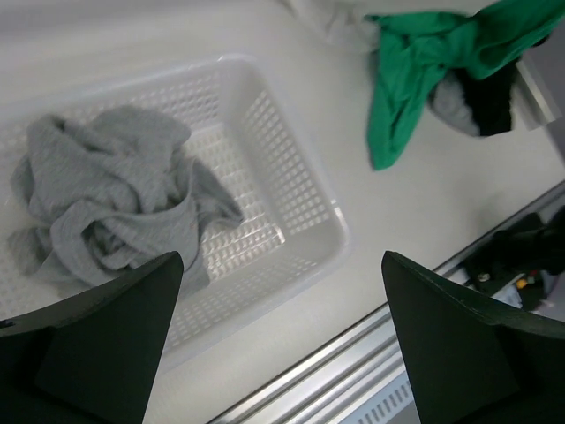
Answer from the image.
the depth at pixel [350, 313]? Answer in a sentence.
Pixel [350, 313] appears at a camera distance of 0.468 m.

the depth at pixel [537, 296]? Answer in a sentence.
Pixel [537, 296] appears at a camera distance of 0.578 m.

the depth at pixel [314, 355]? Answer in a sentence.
Pixel [314, 355] appears at a camera distance of 0.441 m.

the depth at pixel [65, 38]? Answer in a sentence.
Pixel [65, 38] appears at a camera distance of 0.424 m.

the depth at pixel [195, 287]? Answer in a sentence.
Pixel [195, 287] appears at a camera distance of 0.379 m.

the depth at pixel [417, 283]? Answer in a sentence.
Pixel [417, 283] appears at a camera distance of 0.111 m.

